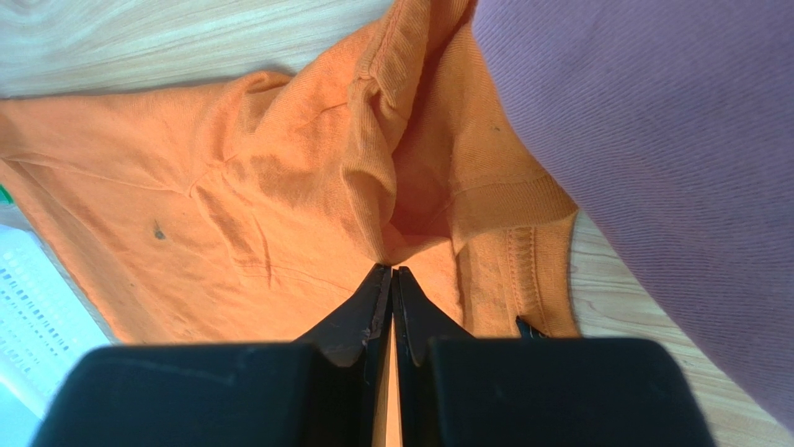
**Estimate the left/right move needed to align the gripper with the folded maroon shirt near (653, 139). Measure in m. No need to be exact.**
right by 0.04

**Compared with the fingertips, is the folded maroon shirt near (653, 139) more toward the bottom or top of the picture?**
top

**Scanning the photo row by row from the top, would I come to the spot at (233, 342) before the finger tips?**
no

